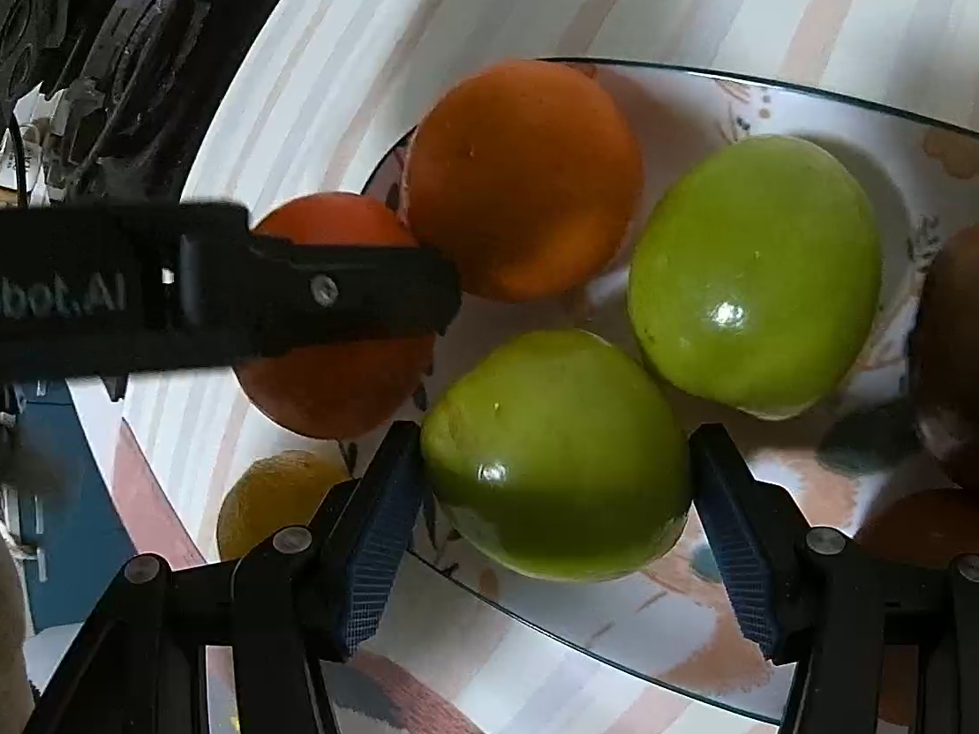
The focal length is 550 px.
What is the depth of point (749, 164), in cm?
9.9
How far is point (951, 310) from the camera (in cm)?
8.2
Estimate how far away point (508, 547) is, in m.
0.10
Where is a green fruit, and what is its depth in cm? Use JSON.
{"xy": [557, 452], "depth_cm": 9.7}
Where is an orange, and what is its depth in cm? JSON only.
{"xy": [523, 177], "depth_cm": 11.7}
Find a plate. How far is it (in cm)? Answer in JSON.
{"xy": [851, 456], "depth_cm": 12.4}
